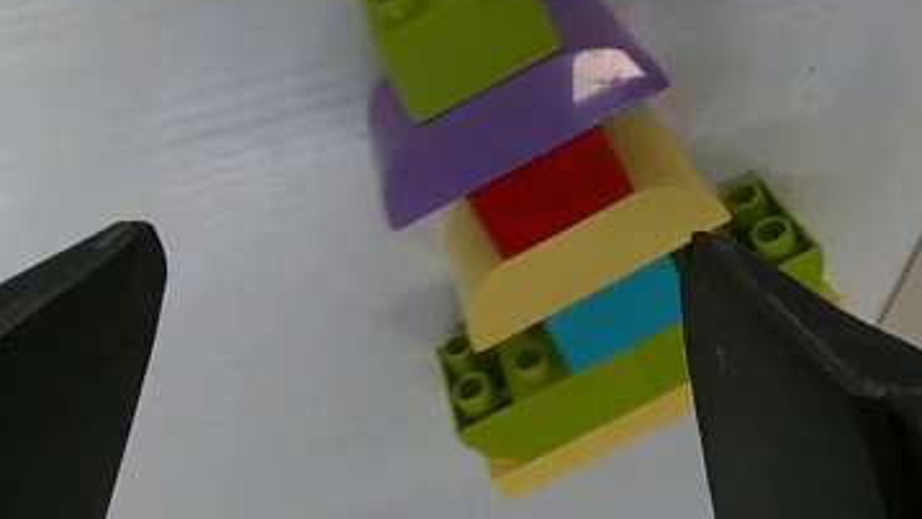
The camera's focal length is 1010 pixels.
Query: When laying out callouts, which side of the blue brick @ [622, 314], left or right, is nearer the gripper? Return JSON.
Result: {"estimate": "left"}
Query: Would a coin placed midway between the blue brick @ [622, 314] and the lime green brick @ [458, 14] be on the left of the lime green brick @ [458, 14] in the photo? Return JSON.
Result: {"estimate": "no"}
